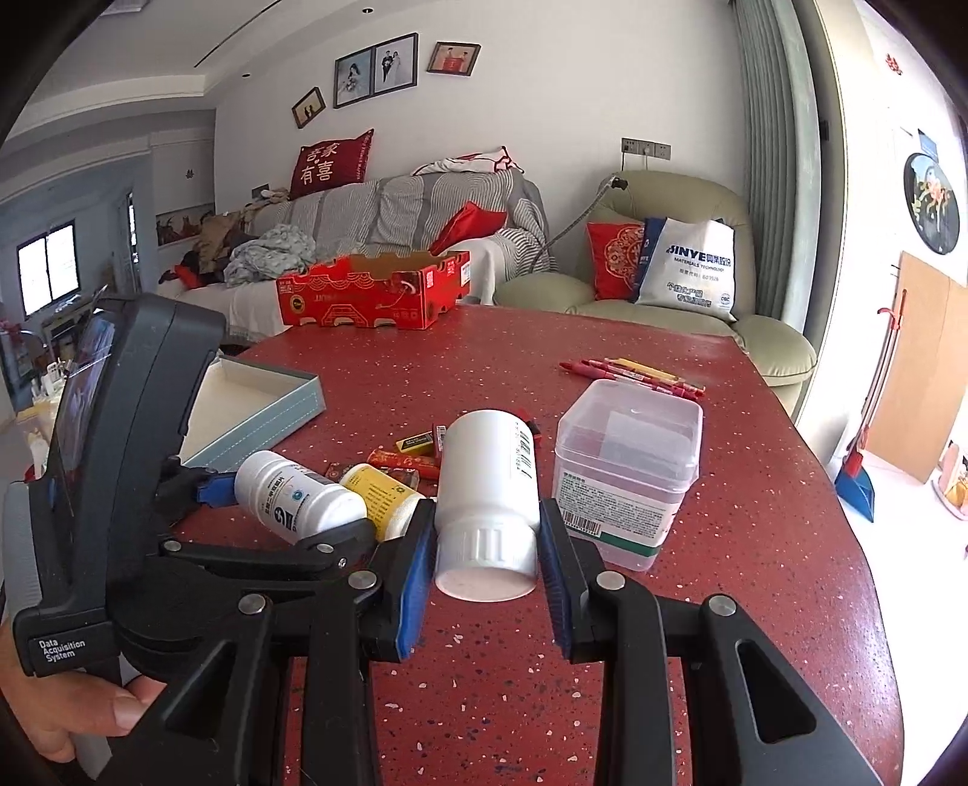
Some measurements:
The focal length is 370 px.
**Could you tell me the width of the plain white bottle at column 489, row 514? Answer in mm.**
about 30 mm

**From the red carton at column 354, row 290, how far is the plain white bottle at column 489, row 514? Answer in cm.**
about 52.5 cm

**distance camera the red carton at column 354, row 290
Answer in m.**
about 0.529 m

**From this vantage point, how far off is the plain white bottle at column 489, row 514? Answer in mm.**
about 99 mm

